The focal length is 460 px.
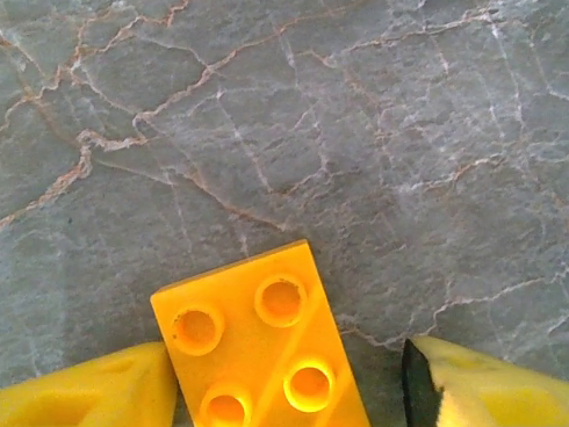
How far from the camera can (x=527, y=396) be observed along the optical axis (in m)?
0.07

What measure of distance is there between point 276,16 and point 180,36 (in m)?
0.02

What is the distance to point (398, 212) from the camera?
9.4 cm

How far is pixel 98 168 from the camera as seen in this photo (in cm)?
9.5

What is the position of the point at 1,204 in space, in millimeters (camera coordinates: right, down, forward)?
(-60, -2, 95)

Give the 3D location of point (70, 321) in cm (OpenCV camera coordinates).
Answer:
(-4.5, 2.3, 9.6)

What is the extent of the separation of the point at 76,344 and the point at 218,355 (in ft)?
0.11

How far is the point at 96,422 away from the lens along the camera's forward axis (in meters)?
0.06

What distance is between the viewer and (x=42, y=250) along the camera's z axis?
9.6 centimetres

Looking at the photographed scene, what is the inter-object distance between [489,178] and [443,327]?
0.106 ft

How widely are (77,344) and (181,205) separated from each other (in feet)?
0.12

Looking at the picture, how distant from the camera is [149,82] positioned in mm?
94

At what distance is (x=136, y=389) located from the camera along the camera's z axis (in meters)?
0.07

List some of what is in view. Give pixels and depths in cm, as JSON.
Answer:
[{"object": "yellow lego", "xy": [267, 368], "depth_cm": 8.4}]

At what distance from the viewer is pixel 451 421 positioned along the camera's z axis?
0.07 meters
